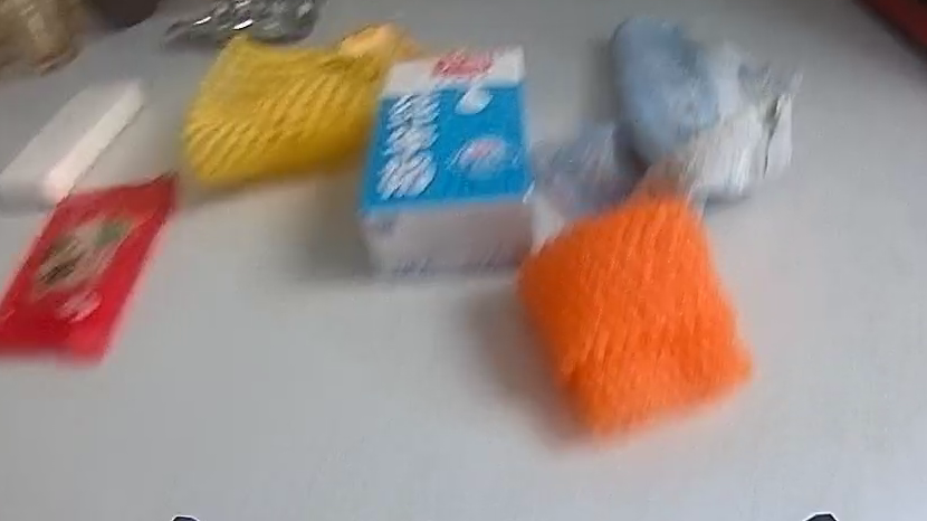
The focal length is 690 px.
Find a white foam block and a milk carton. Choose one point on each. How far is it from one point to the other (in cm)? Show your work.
White foam block: at (96, 116), depth ≈ 36.2 cm
Milk carton: at (443, 197), depth ≈ 24.7 cm
Gap across the image ≈ 24.6 cm
Depth gap = 36.2 - 24.7 = 11.5 cm
Total distance = √(gap across the image² + depth gap²) = √(24.6² + 11.5²) = 27.2 cm
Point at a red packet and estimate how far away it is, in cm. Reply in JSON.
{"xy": [65, 297], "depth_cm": 27.8}
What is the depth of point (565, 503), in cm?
21.7
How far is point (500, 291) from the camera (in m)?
0.272
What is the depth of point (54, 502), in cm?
22.6
